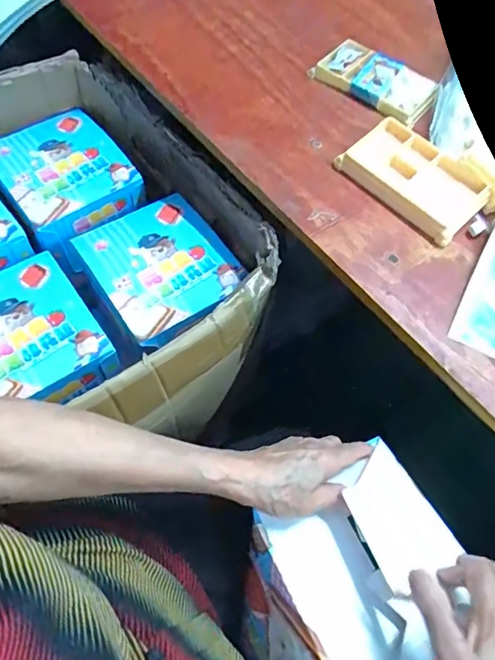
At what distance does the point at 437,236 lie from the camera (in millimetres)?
456

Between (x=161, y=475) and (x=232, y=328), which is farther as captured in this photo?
(x=232, y=328)

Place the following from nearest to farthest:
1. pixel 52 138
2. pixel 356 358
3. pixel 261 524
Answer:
pixel 261 524 → pixel 356 358 → pixel 52 138

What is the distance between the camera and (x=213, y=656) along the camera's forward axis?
0.366 metres

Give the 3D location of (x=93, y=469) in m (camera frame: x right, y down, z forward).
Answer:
(-0.102, 0.092, 0.321)

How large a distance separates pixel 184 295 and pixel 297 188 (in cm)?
16.3

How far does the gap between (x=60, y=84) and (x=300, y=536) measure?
60.9 centimetres

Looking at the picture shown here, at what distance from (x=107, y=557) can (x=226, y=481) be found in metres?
0.106

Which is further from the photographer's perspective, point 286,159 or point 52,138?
point 52,138

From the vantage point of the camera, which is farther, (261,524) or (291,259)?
(291,259)

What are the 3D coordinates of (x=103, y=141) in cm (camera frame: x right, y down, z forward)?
(-18.7, -24.4, 63.2)

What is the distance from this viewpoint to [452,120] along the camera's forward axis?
0.508m

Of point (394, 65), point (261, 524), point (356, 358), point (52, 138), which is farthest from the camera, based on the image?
point (52, 138)

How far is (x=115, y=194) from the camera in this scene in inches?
23.60

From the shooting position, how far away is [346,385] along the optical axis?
1.496 ft

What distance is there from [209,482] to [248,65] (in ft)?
1.610

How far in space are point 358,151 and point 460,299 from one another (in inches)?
7.20

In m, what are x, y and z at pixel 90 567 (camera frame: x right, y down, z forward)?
(-0.111, 0.169, 0.346)

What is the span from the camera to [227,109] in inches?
21.18

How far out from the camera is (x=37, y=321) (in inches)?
19.92

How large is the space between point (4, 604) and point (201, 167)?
0.470 m

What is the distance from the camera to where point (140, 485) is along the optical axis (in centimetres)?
34.1

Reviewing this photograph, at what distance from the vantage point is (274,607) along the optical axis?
38.9cm
